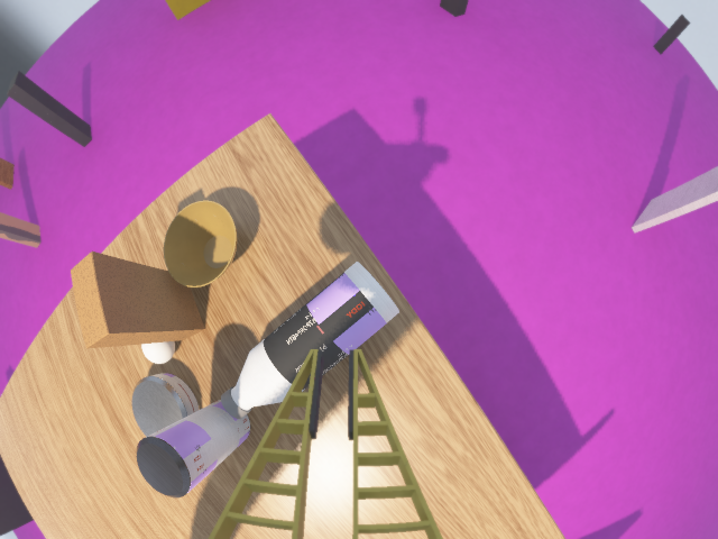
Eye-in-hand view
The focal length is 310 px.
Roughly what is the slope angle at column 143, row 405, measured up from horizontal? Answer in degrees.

0 deg

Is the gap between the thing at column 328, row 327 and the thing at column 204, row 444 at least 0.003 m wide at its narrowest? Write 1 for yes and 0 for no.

1

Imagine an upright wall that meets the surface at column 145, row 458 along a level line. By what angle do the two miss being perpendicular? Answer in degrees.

0 deg

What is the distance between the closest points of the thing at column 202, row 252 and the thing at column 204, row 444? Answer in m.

0.118 m

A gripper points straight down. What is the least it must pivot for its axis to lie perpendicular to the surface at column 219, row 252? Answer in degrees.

0 deg

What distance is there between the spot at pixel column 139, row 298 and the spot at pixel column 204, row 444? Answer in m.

0.132 m

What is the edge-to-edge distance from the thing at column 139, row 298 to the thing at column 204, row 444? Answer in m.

0.077 m

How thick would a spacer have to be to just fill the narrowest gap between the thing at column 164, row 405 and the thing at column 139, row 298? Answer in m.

0.044 m

